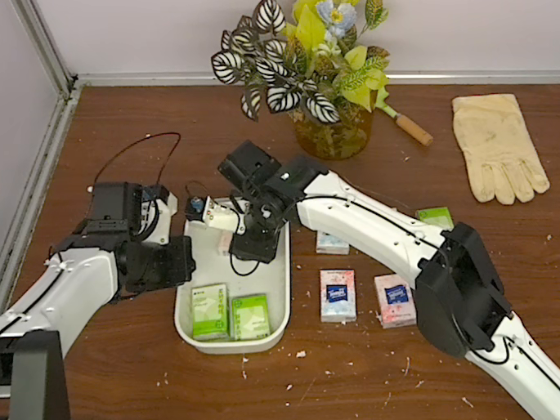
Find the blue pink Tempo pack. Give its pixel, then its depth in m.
(338, 284), 0.913 m
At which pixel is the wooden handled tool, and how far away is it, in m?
(414, 132), 1.128 m
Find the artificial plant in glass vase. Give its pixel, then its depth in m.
(315, 63), 0.945 m
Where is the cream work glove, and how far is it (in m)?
(505, 166), 1.081 m
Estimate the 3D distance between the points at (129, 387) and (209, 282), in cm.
18.6
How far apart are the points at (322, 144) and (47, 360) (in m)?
0.703
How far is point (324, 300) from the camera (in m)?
0.899
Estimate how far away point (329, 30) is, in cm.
99.0
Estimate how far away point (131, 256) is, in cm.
69.1
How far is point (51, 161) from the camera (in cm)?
114.1
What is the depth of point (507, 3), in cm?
113.1
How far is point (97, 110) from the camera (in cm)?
121.6
